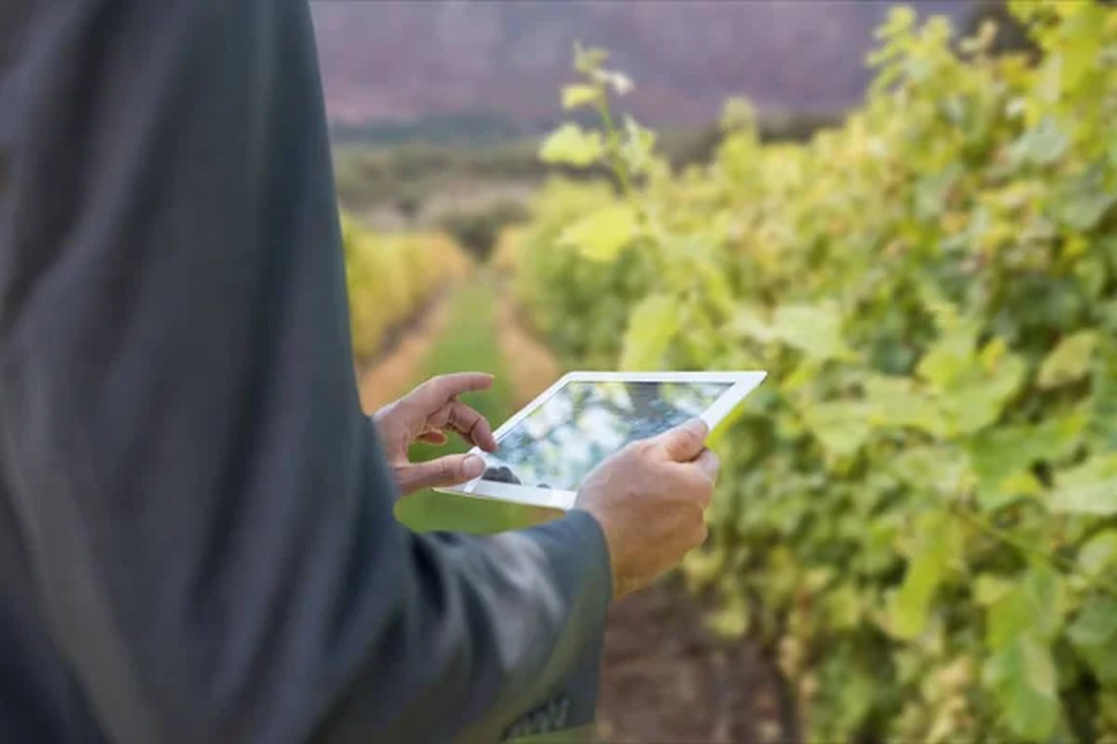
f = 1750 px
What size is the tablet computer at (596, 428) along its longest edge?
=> 22.5 cm
